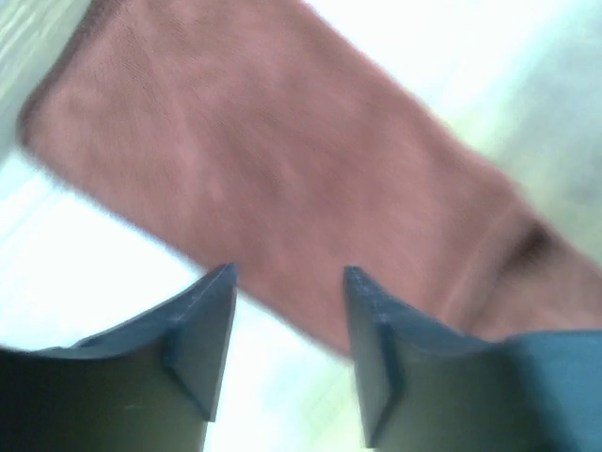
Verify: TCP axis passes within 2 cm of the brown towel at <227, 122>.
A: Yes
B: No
B: No
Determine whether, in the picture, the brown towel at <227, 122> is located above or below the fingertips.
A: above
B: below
A: above
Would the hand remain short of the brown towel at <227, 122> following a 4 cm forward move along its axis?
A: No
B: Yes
B: Yes
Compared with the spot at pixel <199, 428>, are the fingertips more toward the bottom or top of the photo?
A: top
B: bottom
A: top
